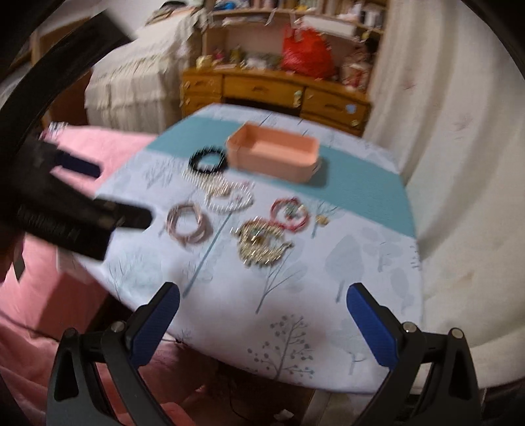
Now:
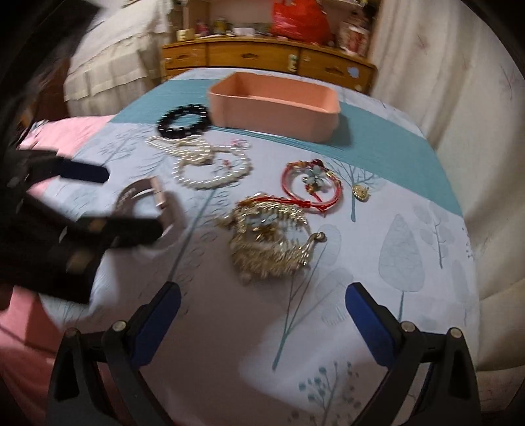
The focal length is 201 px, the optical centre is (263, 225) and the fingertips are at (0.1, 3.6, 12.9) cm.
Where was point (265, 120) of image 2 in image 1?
[264, 167]
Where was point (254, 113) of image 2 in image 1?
[257, 162]
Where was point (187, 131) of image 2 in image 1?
[212, 171]
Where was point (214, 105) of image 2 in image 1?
[230, 150]
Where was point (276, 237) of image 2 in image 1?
[264, 243]
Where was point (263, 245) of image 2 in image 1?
[256, 247]
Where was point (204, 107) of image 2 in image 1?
[223, 151]
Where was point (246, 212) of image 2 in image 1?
[248, 228]
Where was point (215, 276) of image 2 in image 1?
[228, 261]
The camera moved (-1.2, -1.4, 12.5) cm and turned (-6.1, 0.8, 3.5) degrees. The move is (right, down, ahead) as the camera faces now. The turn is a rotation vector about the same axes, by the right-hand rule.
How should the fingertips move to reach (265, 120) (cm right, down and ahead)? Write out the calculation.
In image 1: (264, 167)
Lens distortion: too large to triangulate
Depth ≈ 22.6 cm
Right of the camera ≈ 0.2 cm
Down from the camera ≈ -13.2 cm
Offset = (right, down, depth) - fingertips = (0.2, -13.2, 22.6) - (0.1, 3.6, 12.9) = (0.1, -16.8, 9.7) cm
Between the fingers? no
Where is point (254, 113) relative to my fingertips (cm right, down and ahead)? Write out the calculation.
In image 1: (257, 162)
Lens distortion: too large to triangulate
Depth ≈ 22.1 cm
Right of the camera ≈ -1.1 cm
Down from the camera ≈ -13.8 cm
Offset = (right, down, depth) - fingertips = (-1.1, -13.8, 22.1) - (0.1, 3.6, 12.9) = (-1.2, -17.4, 9.2) cm
Between the fingers? no
